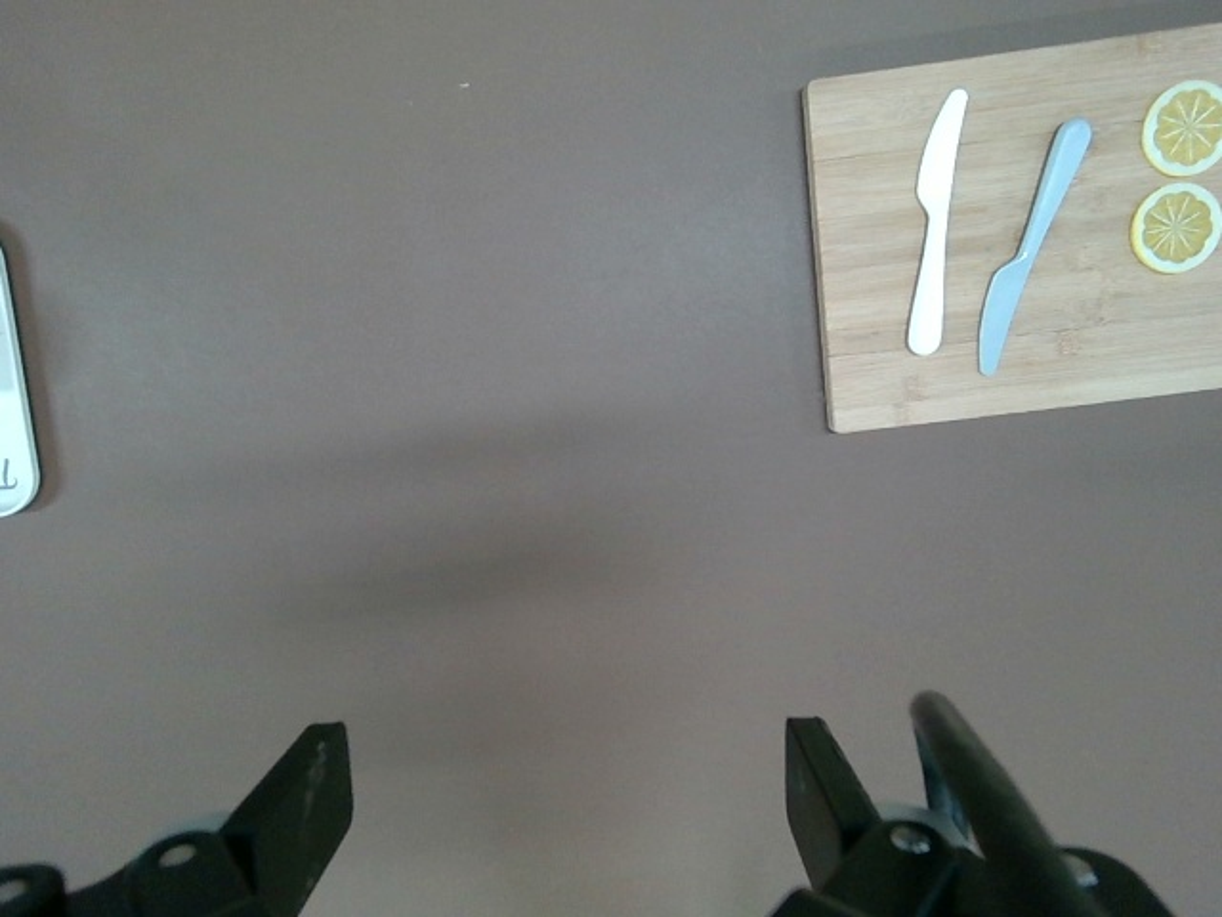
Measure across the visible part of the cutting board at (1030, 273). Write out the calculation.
Actual size ≈ 23.9 cm
Endpoints: (1005, 53), (1046, 408)
Size in pixels = √((1046 − 1005)² + (408 − 53)²) = 357 px
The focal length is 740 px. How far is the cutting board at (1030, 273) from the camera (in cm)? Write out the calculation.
Distance = focal length × actual size / size in pixels = 740 × 23.9 / 357 = 49.5 cm
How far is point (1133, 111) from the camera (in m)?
0.485
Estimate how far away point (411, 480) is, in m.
0.550
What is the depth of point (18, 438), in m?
0.547
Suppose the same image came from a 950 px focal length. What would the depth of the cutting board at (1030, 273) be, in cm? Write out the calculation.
Distance = focal length × actual size / size in pixels = 950 × 23.9 / 357 = 63.6 cm
